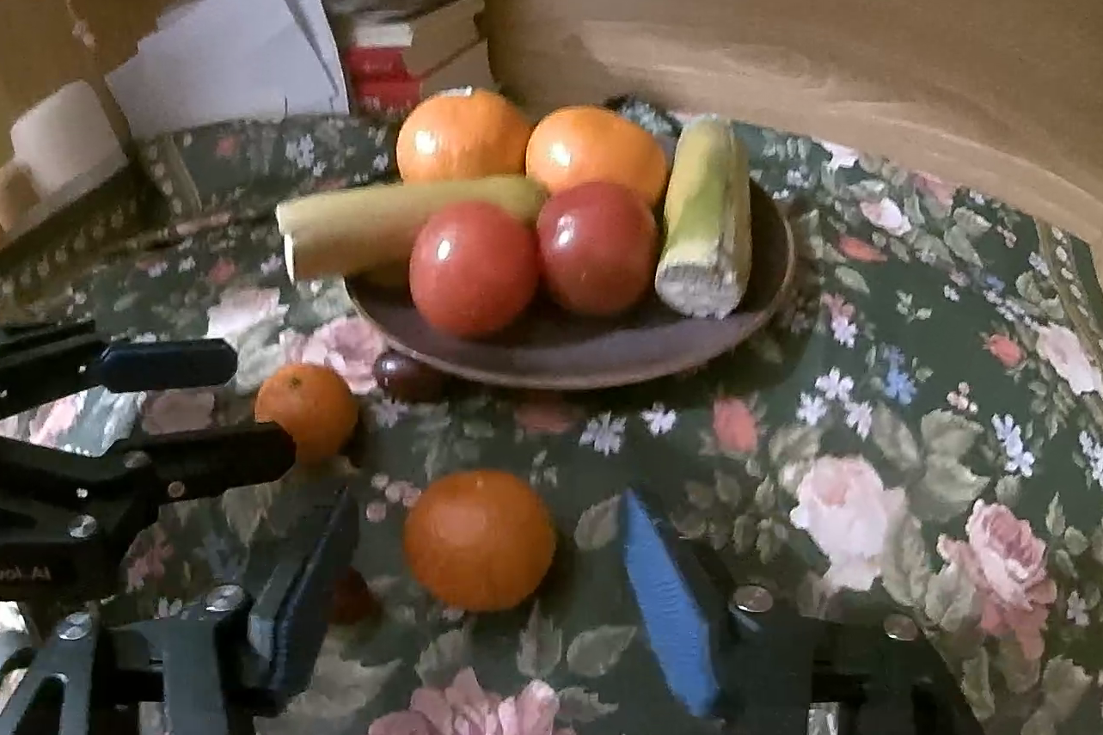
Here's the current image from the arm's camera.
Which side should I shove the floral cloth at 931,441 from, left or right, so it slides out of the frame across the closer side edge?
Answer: left
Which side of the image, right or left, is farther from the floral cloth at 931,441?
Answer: left
